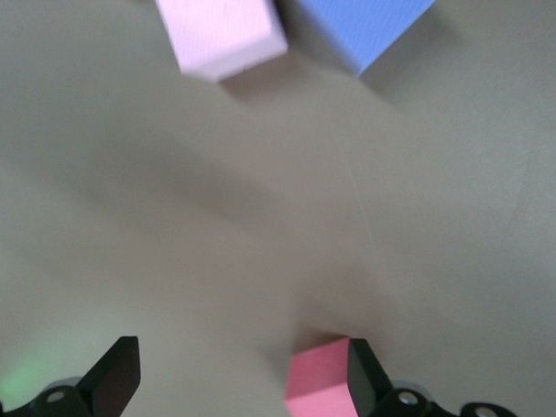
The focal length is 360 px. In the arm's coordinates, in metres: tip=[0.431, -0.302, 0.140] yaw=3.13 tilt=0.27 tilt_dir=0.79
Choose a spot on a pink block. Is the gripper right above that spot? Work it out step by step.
Pink block: pixel (221, 37)
Going straight down, the gripper lands at: (285, 249)
Error right in the image ≈ -0.029 m
Error up in the image ≈ 0.154 m
Image right, in the arm's axes = (cos(yaw), sin(yaw)) = (cos(3.13), sin(3.13)) = (-1.000, 0.012)
Image up, in the arm's axes = (-sin(yaw), cos(yaw)) = (-0.012, -1.000)
Move = error right · image right + error up · image up = -0.029 · (-1.000, 0.012) + 0.154 · (-0.012, -1.000) = (0.027, -0.154) m
Goal = tip + move = (0.431, -0.302) + (0.027, -0.154) = (0.458, -0.456) m
Length of the move = √(0.027² + (-0.154)²) = 0.156 m
Lined up (within 0.02 m)? 0.156 ≥ 0.02, so no
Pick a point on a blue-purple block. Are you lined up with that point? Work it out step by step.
Blue-purple block: pixel (359, 27)
Going straight down, the gripper lands at: (285, 249)
Error right in the image ≈ 0.050 m
Error up in the image ≈ 0.154 m
Image right, in the arm's axes = (cos(yaw), sin(yaw)) = (cos(3.13), sin(3.13)) = (-1.000, 0.012)
Image up, in the arm's axes = (-sin(yaw), cos(yaw)) = (-0.012, -1.000)
Move = error right · image right + error up · image up = 0.050 · (-1.000, 0.012) + 0.154 · (-0.012, -1.000) = (-0.052, -0.153) m
Goal = tip + move = (0.431, -0.302) + (-0.052, -0.153) = (0.379, -0.455) m
Length of the move = √((-0.052)² + (-0.153)²) = 0.162 m
Lined up (within 0.02 m)? 0.162 ≥ 0.02, so no
